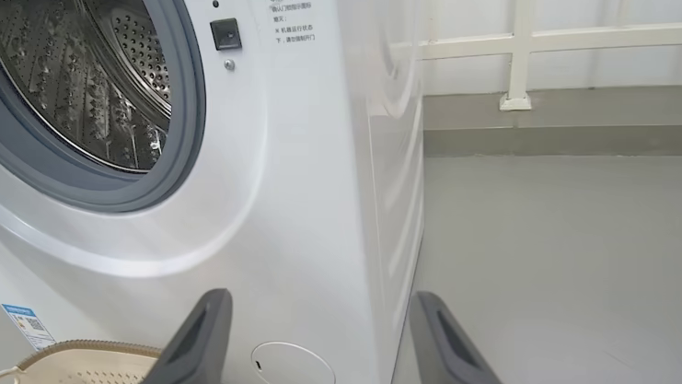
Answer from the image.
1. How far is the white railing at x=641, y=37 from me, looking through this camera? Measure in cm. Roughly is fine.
94 cm or so.
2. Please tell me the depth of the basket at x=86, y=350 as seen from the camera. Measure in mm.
Its depth is about 507 mm.
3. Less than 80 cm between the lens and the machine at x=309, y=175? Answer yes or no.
Yes
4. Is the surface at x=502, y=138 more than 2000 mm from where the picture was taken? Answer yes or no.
No
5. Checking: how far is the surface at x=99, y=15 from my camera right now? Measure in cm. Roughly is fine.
I'd estimate 64 cm.
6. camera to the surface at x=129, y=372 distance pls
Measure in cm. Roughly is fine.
50 cm.
